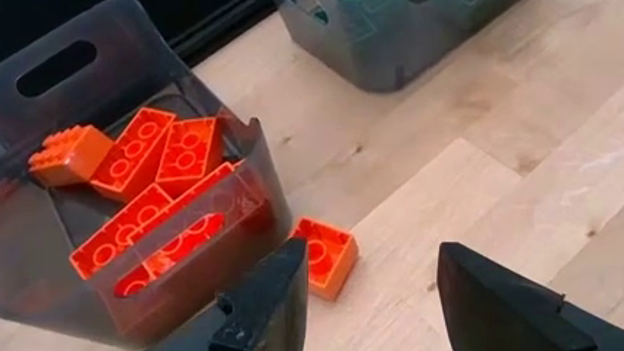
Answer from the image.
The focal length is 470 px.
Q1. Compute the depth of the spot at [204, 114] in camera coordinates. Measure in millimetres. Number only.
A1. 342

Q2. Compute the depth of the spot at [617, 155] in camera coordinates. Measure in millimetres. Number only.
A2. 251

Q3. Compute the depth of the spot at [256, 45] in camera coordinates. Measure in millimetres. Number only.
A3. 379

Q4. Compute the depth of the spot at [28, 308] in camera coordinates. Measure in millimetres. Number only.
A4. 208

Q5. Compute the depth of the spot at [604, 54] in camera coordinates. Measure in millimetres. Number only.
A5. 292

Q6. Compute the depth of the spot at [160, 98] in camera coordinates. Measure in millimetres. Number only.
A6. 367

